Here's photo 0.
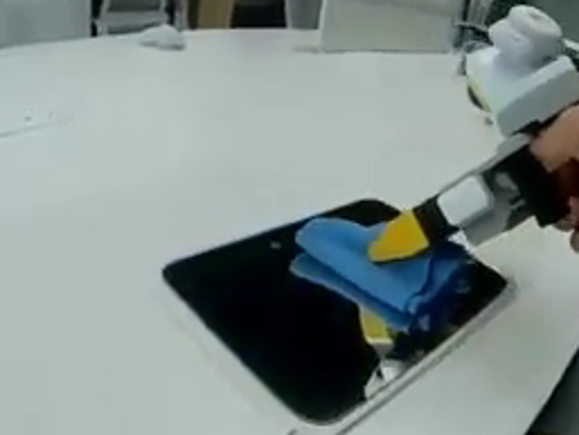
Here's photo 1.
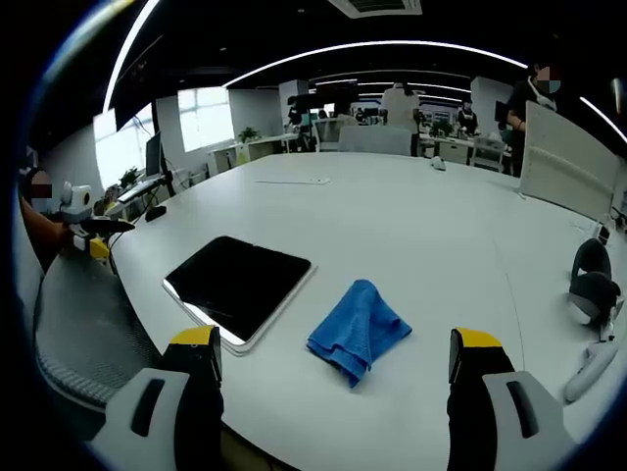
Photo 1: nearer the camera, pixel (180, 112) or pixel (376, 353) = pixel (376, 353)
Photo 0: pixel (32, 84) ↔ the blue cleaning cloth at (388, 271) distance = 821 millimeters
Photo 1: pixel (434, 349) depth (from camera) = 166 millimeters
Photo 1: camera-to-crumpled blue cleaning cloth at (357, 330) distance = 171 millimeters
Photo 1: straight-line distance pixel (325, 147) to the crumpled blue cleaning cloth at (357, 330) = 2395 millimeters
